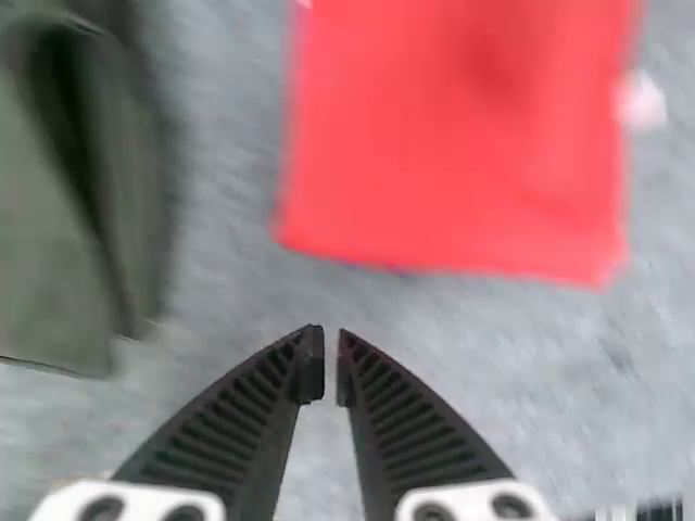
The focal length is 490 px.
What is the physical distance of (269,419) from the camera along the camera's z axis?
0.316 feet

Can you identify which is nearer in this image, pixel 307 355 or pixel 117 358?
pixel 307 355

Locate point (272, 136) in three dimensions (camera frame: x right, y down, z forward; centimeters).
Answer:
(-3.4, -5.8, 23.8)

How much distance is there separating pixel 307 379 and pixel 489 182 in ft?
0.417

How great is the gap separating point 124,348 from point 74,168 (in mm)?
94

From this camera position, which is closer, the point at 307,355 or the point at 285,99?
the point at 307,355

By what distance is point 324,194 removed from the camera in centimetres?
20.2

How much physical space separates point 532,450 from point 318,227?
199mm

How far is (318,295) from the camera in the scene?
261 millimetres

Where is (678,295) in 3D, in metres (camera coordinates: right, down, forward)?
(0.189, 0.022, 0.278)

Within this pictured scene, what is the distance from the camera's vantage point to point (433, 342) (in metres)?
0.273

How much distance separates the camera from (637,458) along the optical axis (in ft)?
0.990

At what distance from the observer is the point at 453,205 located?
20.6 centimetres

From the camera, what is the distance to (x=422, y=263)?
212mm

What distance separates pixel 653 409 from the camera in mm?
294

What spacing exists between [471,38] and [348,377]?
152mm

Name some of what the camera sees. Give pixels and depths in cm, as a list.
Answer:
- olive shirt (65,195): 23.8 cm

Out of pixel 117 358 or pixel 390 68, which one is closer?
pixel 390 68
